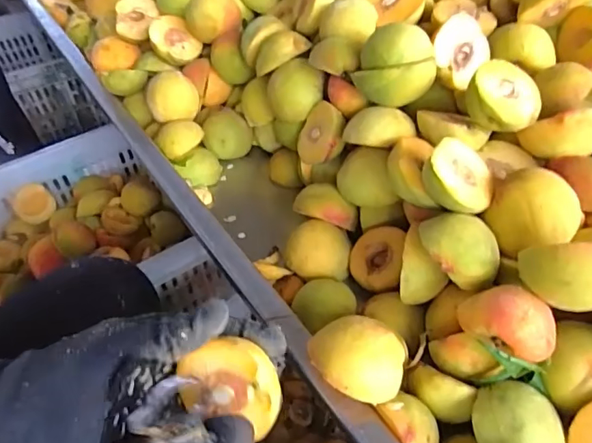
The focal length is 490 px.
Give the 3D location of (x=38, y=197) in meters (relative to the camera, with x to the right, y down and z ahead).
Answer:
(-0.447, -0.042, 0.857)

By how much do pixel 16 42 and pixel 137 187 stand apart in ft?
2.601

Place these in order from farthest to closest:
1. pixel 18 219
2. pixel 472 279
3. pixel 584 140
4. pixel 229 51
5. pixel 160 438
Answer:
1. pixel 18 219
2. pixel 229 51
3. pixel 584 140
4. pixel 472 279
5. pixel 160 438

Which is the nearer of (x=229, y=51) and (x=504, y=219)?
(x=504, y=219)

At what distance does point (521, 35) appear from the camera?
0.461 metres

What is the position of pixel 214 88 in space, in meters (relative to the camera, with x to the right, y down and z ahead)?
(-0.098, -0.161, 0.595)

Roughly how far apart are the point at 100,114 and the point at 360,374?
3.433 ft

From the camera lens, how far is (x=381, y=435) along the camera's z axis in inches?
11.92

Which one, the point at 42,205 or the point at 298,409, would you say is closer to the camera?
the point at 298,409

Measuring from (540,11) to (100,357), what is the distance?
48.0 centimetres

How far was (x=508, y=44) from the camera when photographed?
1.526 feet

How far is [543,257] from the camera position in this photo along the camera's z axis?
291 millimetres

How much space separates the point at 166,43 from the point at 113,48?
0.295 feet

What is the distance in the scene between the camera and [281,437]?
612 mm

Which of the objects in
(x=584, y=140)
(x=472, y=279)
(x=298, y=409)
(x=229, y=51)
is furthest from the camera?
(x=298, y=409)

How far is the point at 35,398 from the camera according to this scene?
10.01 inches

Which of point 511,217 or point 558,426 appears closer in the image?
point 558,426

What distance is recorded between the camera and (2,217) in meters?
0.861

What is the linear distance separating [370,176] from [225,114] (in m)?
0.229

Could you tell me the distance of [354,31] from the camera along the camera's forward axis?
481 mm

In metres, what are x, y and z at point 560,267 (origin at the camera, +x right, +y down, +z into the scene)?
(0.156, 0.027, 0.285)

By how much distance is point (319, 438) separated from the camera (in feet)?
2.034

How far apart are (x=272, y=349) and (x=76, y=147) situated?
0.706m
